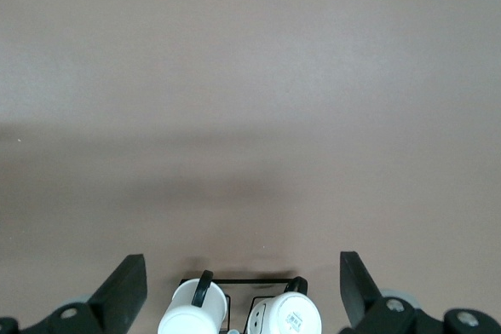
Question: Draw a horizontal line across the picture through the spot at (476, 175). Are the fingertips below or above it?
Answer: Below.

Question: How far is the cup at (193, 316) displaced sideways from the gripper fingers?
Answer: 89 millimeters left.

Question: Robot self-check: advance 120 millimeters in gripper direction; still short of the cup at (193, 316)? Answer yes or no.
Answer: yes

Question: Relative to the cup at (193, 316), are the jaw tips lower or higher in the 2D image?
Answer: Higher.

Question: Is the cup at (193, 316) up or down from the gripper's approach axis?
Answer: Down.

